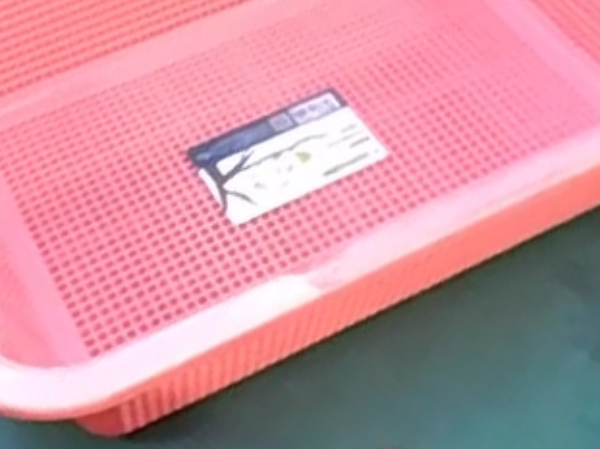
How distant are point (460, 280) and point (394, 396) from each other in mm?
49

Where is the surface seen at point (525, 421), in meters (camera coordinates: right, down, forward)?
(0.073, 0.064, 0.379)

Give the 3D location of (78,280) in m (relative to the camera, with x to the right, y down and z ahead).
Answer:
(-0.080, 0.020, 0.411)

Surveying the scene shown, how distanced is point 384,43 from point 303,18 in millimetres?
38

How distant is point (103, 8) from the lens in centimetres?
46.5

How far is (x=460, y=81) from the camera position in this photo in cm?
46.8

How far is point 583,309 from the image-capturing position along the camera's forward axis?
39.8 centimetres

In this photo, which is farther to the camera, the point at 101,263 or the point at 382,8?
the point at 382,8

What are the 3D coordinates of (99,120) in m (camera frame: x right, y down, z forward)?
(-0.082, -0.043, 0.462)

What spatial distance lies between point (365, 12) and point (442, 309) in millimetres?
156

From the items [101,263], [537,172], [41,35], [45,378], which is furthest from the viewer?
[41,35]

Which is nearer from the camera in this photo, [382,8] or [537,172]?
[537,172]

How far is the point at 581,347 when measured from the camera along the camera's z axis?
390 millimetres

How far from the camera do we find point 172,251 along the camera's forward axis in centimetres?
41.6

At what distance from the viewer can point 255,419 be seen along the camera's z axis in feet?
1.246

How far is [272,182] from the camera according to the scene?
43.5cm

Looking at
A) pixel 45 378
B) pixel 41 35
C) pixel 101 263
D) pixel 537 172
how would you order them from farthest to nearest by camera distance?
pixel 41 35
pixel 101 263
pixel 537 172
pixel 45 378

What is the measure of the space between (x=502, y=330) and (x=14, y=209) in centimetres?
18.7

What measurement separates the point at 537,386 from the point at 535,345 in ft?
0.048

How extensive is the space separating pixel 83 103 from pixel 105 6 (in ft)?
0.135

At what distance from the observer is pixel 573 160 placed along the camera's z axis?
1.105 feet

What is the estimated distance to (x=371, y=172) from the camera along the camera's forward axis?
1.426 ft
